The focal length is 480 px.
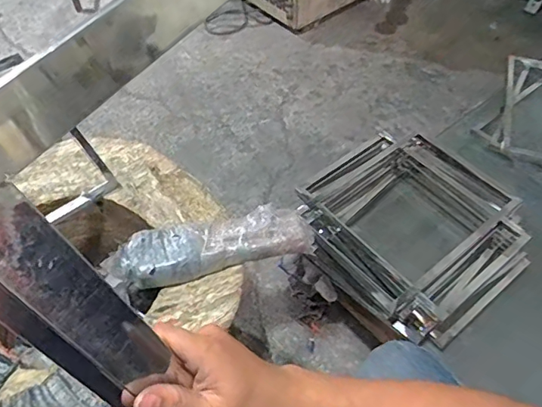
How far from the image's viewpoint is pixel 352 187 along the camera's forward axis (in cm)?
106.3

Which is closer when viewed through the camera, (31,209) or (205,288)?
(31,209)

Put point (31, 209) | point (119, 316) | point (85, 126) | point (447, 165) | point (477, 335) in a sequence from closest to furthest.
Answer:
point (31, 209) < point (119, 316) < point (477, 335) < point (447, 165) < point (85, 126)

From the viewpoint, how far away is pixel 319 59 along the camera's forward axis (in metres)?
1.721

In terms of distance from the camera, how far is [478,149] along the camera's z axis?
111.8 cm

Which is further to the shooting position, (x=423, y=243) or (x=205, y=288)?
(x=423, y=243)

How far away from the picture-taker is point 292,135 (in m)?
1.473

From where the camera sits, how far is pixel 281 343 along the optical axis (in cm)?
108.0

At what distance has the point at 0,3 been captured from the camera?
1934 millimetres

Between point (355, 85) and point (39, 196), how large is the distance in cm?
109.3

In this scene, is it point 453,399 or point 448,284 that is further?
point 448,284

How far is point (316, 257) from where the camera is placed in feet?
2.930

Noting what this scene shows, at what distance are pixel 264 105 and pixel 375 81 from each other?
390mm

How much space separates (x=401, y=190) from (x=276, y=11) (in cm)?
104.2

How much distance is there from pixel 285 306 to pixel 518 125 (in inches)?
28.26

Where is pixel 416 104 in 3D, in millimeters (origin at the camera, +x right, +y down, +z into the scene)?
(468, -317, 1545)

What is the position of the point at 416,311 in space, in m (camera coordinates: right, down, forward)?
(0.245, 0.181, 0.808)

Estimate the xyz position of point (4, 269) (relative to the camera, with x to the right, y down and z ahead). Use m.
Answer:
(-0.140, 0.035, 0.255)

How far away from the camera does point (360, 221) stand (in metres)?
1.048

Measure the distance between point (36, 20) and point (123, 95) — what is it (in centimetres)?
61.6

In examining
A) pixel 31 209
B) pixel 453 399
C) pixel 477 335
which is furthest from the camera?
pixel 477 335

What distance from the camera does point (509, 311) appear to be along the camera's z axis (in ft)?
3.050

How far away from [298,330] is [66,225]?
544 millimetres
